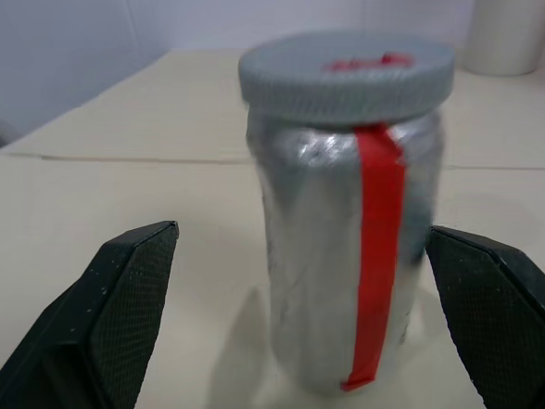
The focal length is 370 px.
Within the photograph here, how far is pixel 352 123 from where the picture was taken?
72 mm

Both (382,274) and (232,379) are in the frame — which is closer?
(382,274)

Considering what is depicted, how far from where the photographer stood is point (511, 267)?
0.07 m

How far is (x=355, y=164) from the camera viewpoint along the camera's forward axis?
74 millimetres

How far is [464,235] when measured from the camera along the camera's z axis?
0.09 meters

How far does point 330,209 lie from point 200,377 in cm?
8.9

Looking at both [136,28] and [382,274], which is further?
[136,28]

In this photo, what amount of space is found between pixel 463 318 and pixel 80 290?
78mm

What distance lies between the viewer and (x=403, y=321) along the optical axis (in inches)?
4.46

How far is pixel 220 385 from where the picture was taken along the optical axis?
0.13 meters

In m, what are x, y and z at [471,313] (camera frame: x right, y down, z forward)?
(0.042, 0.023, 0.076)

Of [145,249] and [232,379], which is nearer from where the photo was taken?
[145,249]

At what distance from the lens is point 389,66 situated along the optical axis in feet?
0.23

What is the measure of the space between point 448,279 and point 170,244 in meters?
0.07

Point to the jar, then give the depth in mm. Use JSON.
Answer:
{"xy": [350, 230], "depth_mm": 82}

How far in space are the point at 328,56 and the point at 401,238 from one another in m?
0.04

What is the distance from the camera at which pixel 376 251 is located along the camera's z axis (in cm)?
8.7

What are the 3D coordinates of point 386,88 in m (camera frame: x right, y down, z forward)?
(0.022, -0.022, 0.069)
